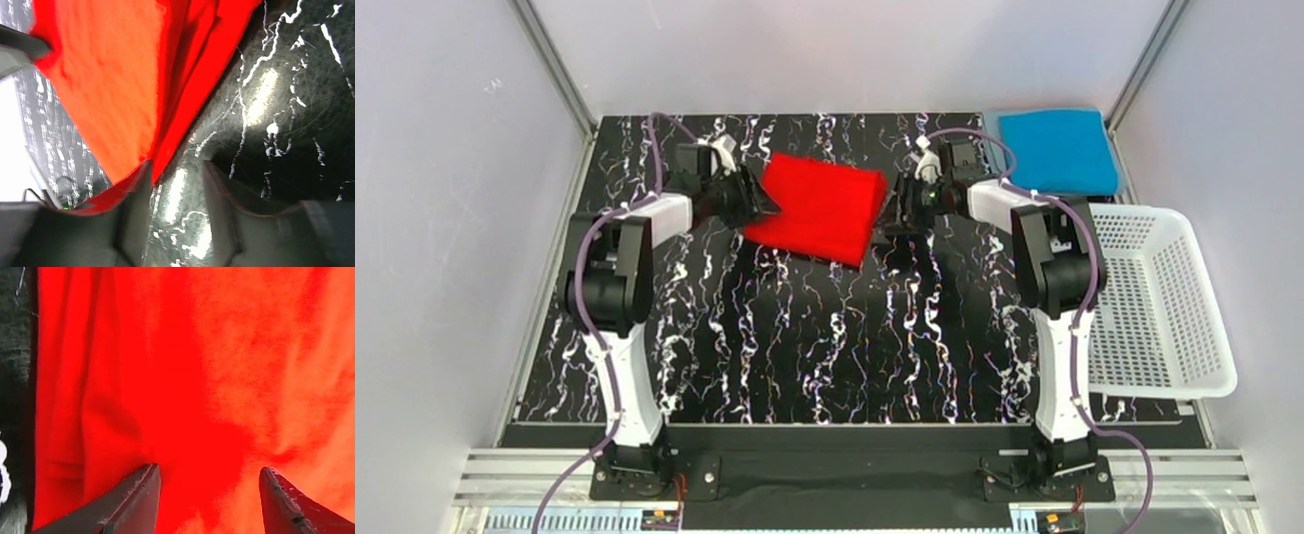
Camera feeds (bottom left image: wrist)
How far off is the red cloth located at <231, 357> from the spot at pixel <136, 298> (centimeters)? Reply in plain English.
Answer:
The actual distance between the spot at pixel <136, 298> and the red cloth located at <231, 357> is close to 4.8cm.
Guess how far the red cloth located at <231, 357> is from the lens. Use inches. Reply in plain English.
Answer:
Seen from the camera, the red cloth located at <231, 357> lies at a depth of 6.4in.
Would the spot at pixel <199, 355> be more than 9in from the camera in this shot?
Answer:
no
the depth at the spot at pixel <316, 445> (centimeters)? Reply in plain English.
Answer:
In camera coordinates, the spot at pixel <316, 445> has a depth of 19.9cm.
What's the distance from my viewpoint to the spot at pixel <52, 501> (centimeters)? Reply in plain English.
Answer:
The spot at pixel <52, 501> has a depth from the camera of 14.7cm.
